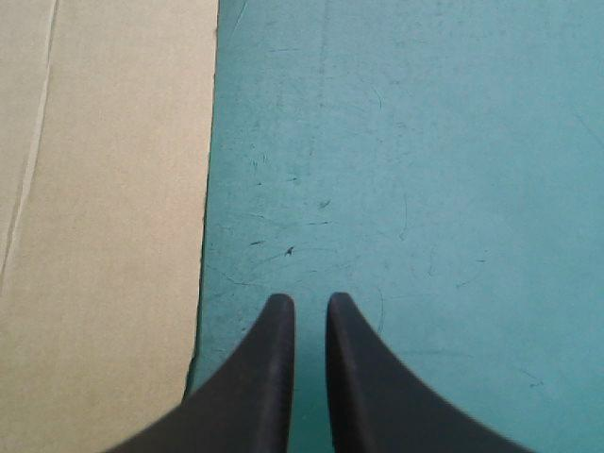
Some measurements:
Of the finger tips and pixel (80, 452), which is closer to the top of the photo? the finger tips
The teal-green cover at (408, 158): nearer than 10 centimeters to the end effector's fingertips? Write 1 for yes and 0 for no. 0
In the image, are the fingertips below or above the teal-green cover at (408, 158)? below
